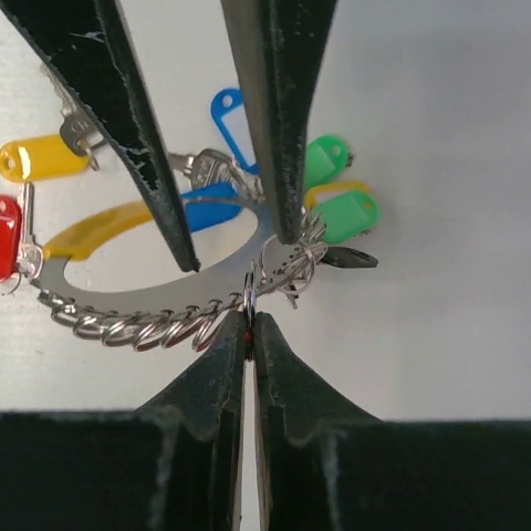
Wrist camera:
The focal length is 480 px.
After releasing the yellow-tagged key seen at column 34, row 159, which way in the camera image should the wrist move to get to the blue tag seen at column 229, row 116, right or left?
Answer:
right
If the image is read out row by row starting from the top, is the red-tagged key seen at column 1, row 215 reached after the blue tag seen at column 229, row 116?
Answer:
yes
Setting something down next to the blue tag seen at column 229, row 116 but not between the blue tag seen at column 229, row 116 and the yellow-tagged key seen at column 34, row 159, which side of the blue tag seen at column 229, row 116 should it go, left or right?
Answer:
right
